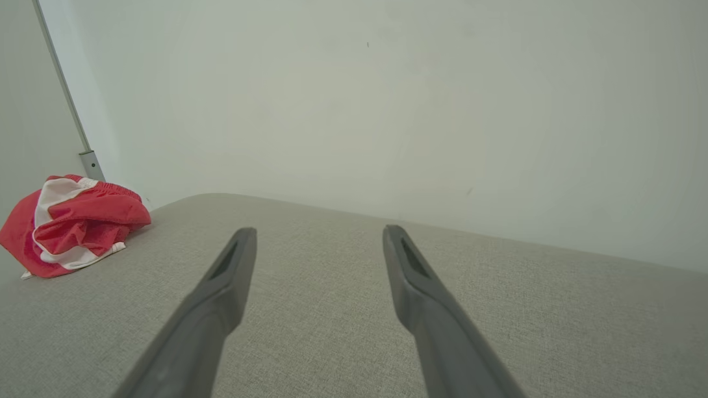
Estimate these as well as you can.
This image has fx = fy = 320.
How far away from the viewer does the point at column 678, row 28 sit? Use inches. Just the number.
13.8

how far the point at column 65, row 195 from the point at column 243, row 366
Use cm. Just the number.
35.8

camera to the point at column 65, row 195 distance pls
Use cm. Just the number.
38.2

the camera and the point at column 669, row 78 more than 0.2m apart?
yes

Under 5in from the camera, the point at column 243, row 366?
no

